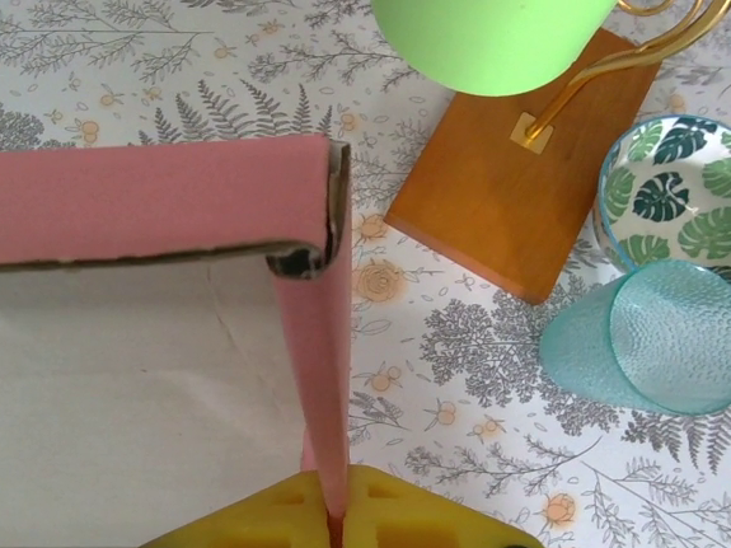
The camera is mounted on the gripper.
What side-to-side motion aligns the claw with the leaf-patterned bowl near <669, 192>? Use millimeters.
Right 243 mm

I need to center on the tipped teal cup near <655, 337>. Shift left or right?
Right

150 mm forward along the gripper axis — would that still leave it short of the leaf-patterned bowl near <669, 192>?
Yes

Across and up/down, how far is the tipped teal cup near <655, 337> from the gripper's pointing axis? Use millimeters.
Right 201 mm / down 74 mm

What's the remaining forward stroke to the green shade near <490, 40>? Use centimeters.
10.5 cm

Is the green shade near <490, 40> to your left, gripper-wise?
No

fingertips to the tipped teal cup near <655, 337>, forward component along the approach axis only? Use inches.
7.6 in

